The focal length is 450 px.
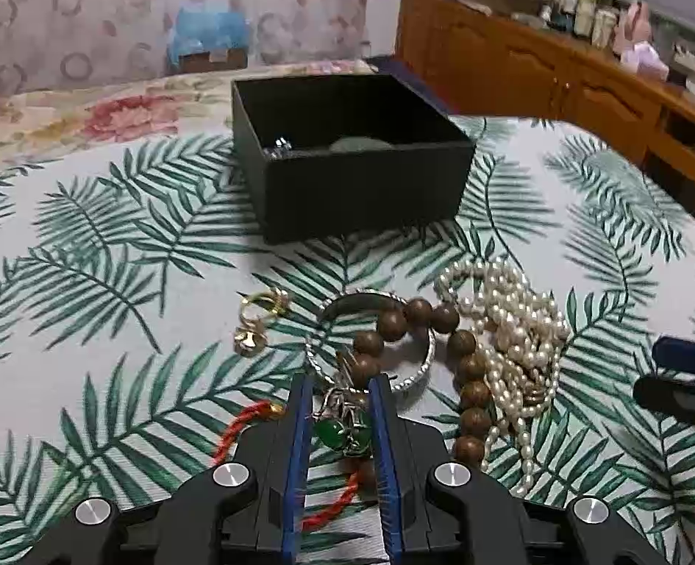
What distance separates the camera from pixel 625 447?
176 millimetres

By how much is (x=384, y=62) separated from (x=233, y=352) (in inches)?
58.63

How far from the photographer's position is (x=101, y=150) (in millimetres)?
317

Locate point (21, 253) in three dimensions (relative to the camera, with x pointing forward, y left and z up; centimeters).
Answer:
(23.0, 20.4, 1.7)

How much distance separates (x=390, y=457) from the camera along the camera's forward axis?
0.285 feet

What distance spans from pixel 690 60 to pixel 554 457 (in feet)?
5.809

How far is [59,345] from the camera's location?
18.7 centimetres

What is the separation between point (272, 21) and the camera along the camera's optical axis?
1.857 meters

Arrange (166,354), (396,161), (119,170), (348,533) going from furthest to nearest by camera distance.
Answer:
1. (119,170)
2. (396,161)
3. (166,354)
4. (348,533)

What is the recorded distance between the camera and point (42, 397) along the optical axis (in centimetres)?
16.6

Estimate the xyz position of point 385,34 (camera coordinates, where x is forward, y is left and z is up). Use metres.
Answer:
(2.117, -0.200, 1.296)

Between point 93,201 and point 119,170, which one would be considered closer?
point 93,201

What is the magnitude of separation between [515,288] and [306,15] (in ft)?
6.903

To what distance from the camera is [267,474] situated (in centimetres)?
8.1

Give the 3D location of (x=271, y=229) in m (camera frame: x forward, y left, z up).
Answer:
(0.245, 0.042, 0.029)

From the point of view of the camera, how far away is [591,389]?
0.200 m

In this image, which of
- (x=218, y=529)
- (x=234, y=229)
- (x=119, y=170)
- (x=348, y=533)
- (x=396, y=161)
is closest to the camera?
(x=218, y=529)

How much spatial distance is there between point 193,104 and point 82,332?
3.510ft

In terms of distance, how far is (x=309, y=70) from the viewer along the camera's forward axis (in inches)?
52.23

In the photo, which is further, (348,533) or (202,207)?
(202,207)

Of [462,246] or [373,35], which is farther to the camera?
[373,35]

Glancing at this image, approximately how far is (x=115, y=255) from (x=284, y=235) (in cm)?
10.1

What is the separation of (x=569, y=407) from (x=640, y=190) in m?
0.292
